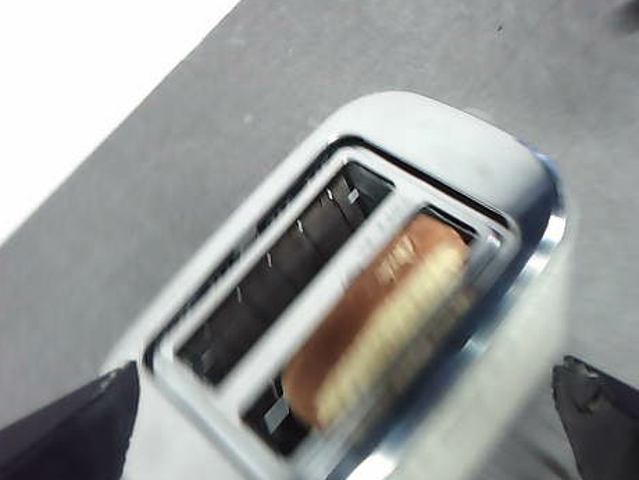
1. Tell me the distance between the camera and the toaster at (506, 184). (Unit: millimeters)
302
2. Tell me how far into the scene the surface at (470, 176) sits, measured from the camera. (Unit: millimeters)
310
3. What is the distance between the toaster at (506, 184) and the surface at (156, 366), measured point to point? (Unit: millimeters)
194
